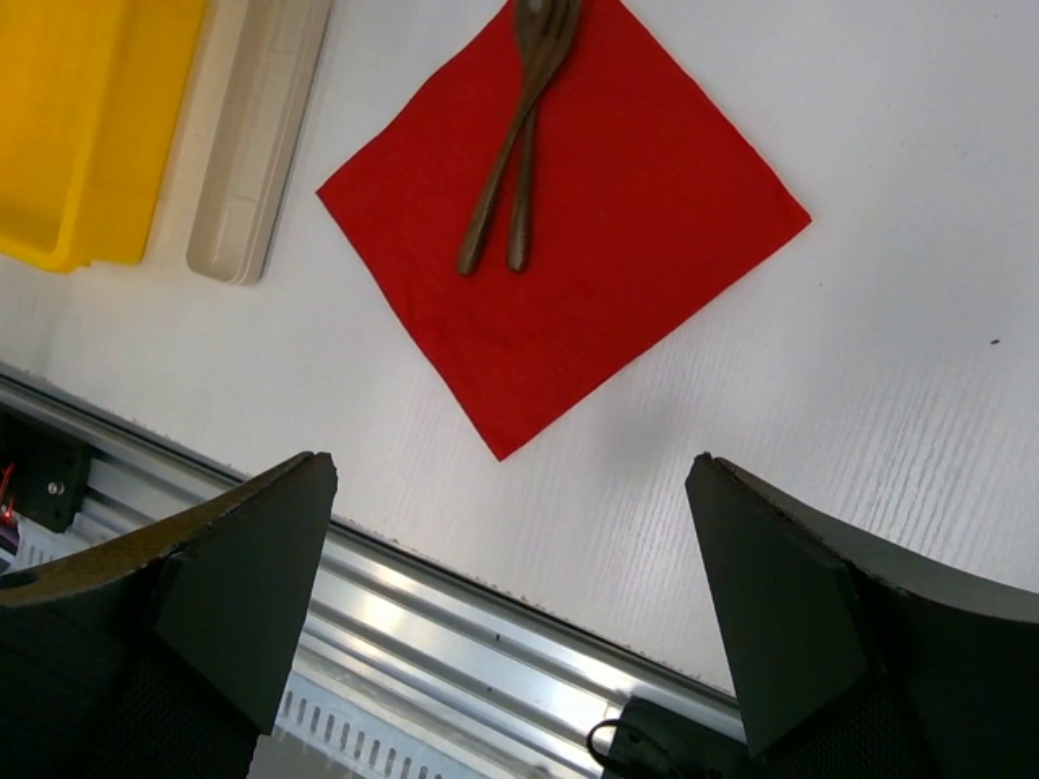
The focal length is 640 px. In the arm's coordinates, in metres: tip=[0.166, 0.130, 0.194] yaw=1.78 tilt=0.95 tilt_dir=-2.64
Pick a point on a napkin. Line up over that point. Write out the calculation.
Napkin: pixel (603, 260)
Spot straight below the gripper: (650, 432)
Offset right in the picture ≈ -0.023 m
Offset up in the picture ≈ 0.088 m
Picture right, in the arm's axes = (cos(yaw), sin(yaw)) = (cos(1.78), sin(1.78)) = (-0.208, 0.978)
Picture up, in the arm's axes = (-sin(yaw), cos(yaw)) = (-0.978, -0.208)
Move = offset right · picture right + offset up · picture up = -0.023 · (-0.208, 0.978) + 0.088 · (-0.978, -0.208) = (-0.081, -0.041) m
Goal = tip + move = (0.166, 0.130) + (-0.081, -0.041) = (0.085, 0.089) m
Distance to move = √((-0.081)² + (-0.041)²) = 0.091 m
Lined up before moving (within 0.02 m)? 0.091 ≥ 0.02, so no
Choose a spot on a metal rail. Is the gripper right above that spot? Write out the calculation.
Metal rail: pixel (487, 633)
Spot straight below the gripper: (650, 432)
Offset right in the picture ≈ -0.090 m
Offset up in the picture ≈ -0.114 m
Picture right, in the arm's axes = (cos(yaw), sin(yaw)) = (cos(1.78), sin(1.78)) = (-0.208, 0.978)
Picture up, in the arm's axes = (-sin(yaw), cos(yaw)) = (-0.978, -0.208)
Move = offset right · picture right + offset up · picture up = -0.090 · (-0.208, 0.978) + (-0.114) · (-0.978, -0.208) = (0.130, -0.064) m
Goal = tip + move = (0.166, 0.130) + (0.130, -0.064) = (0.296, 0.066) m
Distance to move = √(0.130² + (-0.064)²) = 0.145 m
Lined up (within 0.02 m)? 0.145 ≥ 0.02, so no
